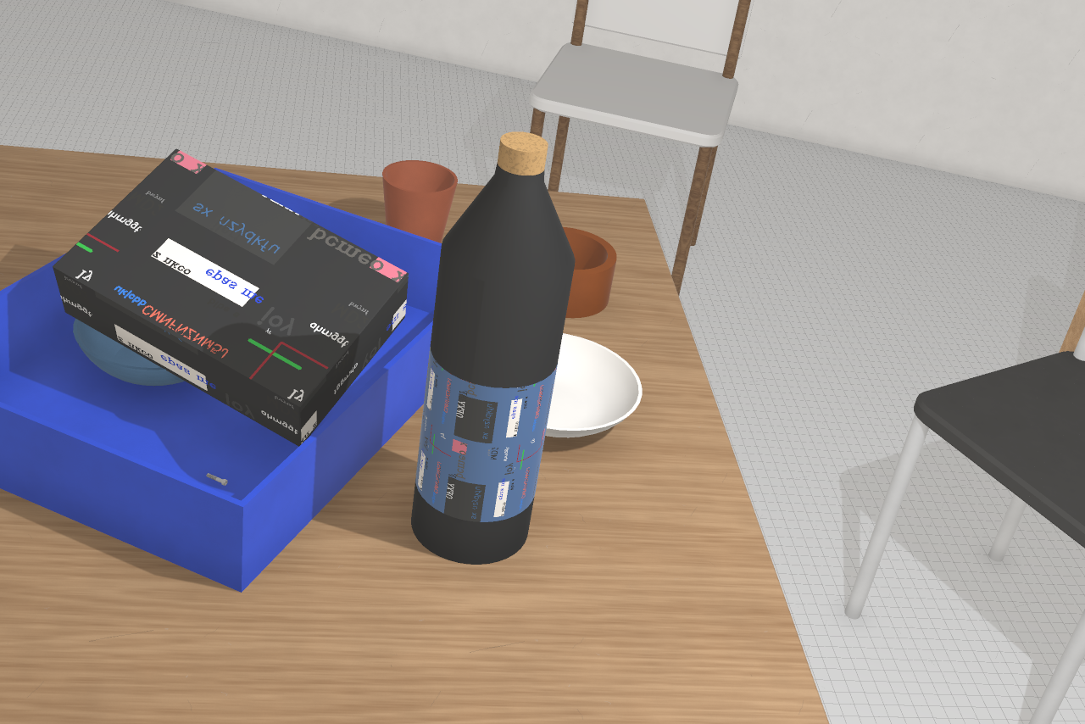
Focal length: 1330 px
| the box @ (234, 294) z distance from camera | 1014 millimeters. |
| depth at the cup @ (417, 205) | 1273 millimeters. |
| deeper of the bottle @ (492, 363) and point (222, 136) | Point (222, 136). |
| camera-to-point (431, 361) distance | 899 millimeters. |
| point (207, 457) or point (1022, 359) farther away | Point (1022, 359). |
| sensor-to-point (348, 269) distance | 1042 millimeters. |
